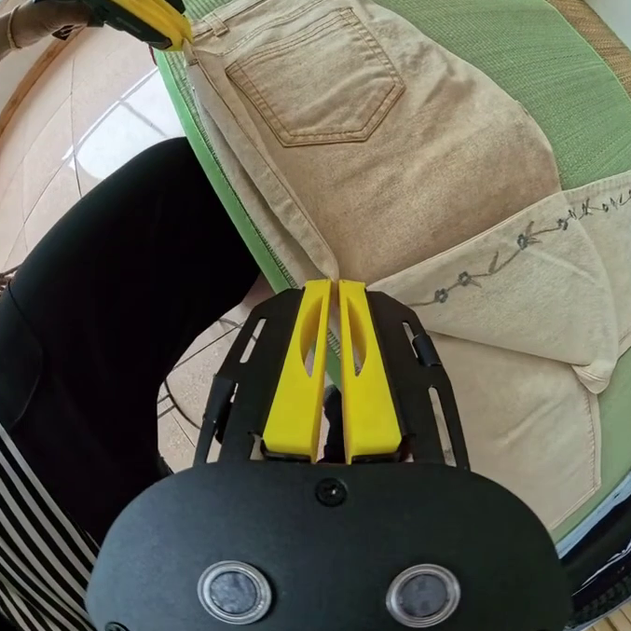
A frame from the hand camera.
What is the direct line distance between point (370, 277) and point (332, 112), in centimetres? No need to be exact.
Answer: Just about 14 centimetres.
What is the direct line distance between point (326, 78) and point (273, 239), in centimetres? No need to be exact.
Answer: Just about 16 centimetres.
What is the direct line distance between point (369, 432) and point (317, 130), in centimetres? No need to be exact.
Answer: Just about 22 centimetres.
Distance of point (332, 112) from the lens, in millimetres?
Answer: Around 177 millimetres.
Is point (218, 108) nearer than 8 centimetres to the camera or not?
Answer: No.
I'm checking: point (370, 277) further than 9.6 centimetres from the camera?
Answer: Yes.
